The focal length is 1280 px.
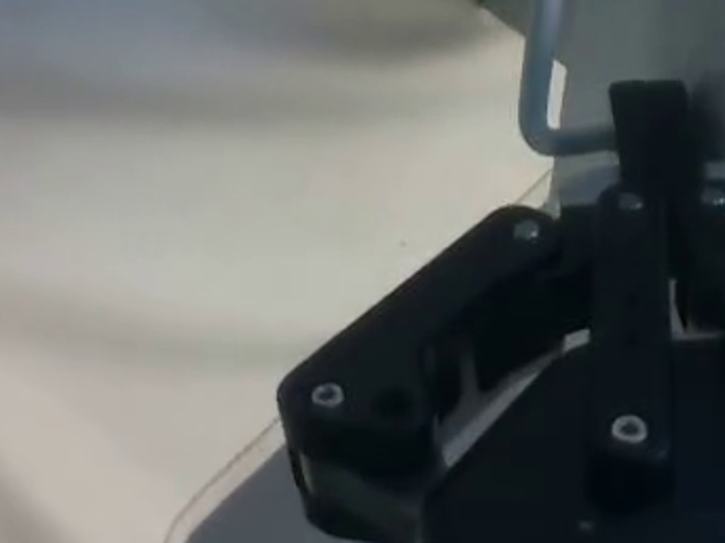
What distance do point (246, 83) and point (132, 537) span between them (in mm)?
249

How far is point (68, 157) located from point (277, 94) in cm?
9.0

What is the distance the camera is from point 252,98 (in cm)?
51.7

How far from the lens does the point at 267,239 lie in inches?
22.48

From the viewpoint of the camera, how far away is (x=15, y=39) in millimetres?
440

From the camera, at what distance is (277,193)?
558 millimetres

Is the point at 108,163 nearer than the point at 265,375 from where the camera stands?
Yes

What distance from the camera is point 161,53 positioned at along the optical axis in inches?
18.85

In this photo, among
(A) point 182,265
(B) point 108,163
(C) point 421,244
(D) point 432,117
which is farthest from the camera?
(C) point 421,244

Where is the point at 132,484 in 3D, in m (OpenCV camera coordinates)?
(-0.108, 0.100, 0.614)

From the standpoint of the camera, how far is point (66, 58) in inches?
17.95

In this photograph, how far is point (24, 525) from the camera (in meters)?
0.58

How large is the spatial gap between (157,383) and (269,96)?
0.476 ft

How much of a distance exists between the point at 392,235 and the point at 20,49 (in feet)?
0.75

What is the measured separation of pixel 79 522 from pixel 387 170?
0.22m

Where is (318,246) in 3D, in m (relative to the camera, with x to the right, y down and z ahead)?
(-0.020, -0.012, 0.595)

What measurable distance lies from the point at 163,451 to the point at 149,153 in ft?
0.56

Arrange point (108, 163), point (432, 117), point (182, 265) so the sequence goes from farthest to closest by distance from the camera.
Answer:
point (432, 117)
point (182, 265)
point (108, 163)

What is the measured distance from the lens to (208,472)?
0.65 metres

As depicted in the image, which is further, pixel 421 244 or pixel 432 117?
pixel 421 244

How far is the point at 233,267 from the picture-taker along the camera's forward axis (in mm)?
568

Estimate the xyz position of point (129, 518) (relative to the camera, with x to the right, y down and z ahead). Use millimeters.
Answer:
(-111, 119, 628)

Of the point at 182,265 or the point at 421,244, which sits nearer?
the point at 182,265
